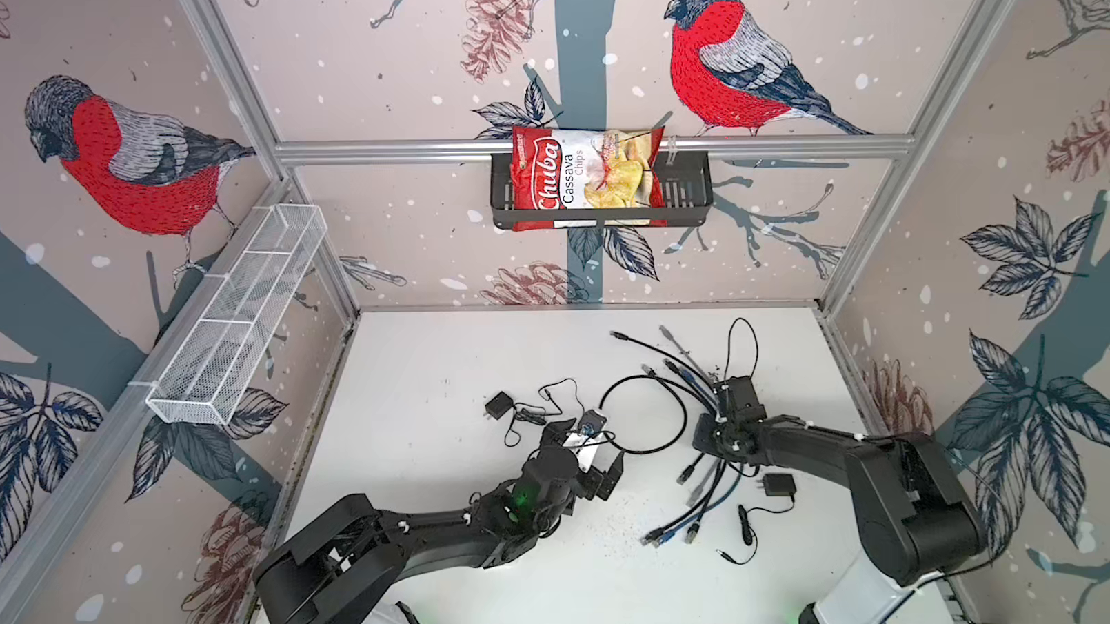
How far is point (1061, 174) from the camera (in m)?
0.680
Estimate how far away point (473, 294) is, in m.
1.274
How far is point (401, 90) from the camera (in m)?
0.919
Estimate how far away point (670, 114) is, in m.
0.955
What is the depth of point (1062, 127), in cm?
67.5
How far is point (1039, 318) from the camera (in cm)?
71.2
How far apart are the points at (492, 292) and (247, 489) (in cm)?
66.4
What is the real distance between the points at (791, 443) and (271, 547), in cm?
90.2
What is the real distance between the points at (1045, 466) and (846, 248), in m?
0.615
